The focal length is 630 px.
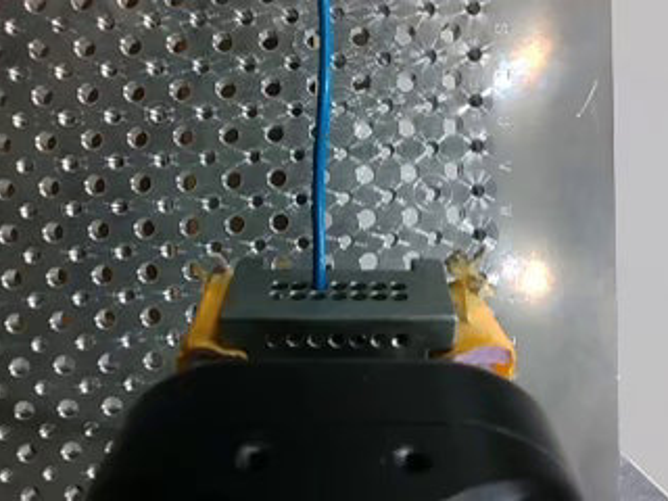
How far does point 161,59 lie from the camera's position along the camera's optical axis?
0.948 feet

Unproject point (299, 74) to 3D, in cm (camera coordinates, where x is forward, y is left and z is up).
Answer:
(29.0, 1.6, 8.0)

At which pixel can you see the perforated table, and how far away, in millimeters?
(53, 157), 291 millimeters

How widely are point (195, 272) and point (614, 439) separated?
0.22 meters

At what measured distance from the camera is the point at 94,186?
0.959ft

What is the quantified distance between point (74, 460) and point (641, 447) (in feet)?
0.90

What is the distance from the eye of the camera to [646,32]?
0.988 ft

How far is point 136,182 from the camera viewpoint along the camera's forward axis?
292 millimetres

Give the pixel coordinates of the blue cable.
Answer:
(320, 136)

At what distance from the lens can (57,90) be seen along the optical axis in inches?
11.40

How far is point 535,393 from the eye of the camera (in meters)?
0.30

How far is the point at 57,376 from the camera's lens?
0.949ft

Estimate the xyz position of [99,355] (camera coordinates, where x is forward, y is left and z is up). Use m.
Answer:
(0.293, 0.109, -0.049)

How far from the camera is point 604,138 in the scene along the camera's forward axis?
0.976 feet

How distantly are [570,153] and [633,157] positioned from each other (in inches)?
1.44

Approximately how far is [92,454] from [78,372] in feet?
0.12

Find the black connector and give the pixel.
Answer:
(335, 307)
